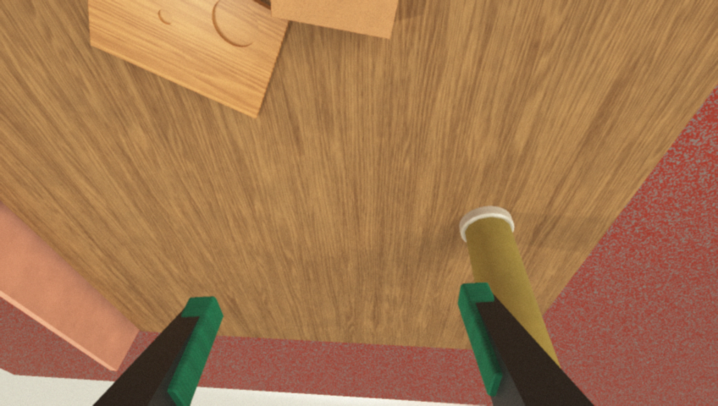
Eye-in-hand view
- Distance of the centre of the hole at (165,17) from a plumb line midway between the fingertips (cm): 23.9 cm
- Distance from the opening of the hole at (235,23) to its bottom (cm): 0.5 cm
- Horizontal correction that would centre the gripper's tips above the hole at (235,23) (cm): 15.9 cm
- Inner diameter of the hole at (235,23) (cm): 5.3 cm
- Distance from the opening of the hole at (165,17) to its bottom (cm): 0.3 cm
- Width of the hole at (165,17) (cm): 1.6 cm
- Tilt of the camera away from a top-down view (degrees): 45°
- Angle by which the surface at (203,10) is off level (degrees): 0°
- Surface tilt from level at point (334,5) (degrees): 0°
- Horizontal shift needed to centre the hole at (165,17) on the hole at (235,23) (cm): 8.1 cm
